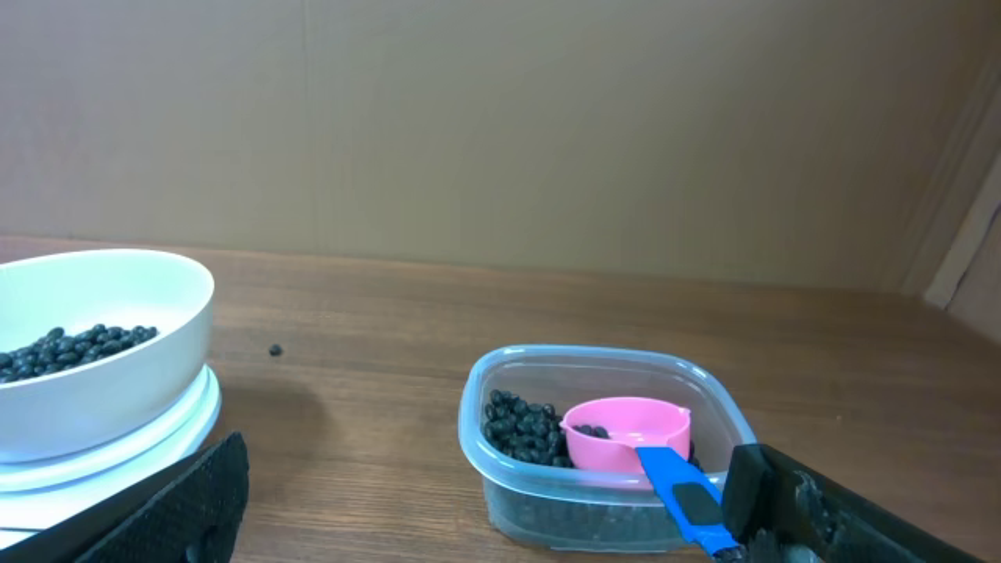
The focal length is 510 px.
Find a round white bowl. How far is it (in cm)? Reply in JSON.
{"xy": [71, 408], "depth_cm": 24.9}
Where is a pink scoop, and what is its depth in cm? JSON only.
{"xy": [645, 421], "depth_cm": 32.8}
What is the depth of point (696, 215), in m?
0.610
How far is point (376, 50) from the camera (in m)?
0.538
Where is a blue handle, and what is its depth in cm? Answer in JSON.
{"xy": [668, 469], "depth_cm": 23.6}
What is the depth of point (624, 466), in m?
0.273
